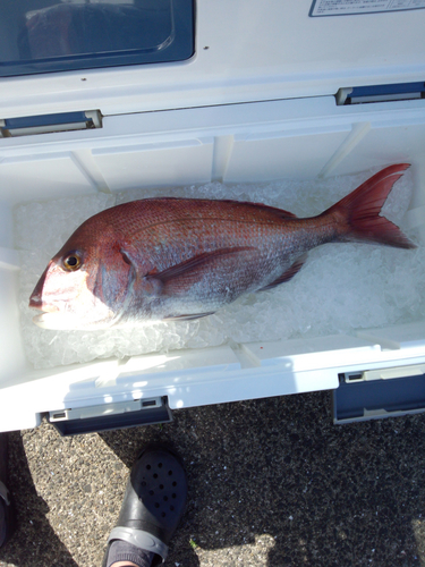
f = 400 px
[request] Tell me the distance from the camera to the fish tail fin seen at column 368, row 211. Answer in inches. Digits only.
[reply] 25.2
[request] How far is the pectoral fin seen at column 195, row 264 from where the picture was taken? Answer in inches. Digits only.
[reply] 23.2
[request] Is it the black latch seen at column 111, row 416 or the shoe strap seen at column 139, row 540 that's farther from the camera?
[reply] shoe strap
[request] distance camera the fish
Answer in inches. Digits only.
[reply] 23.5
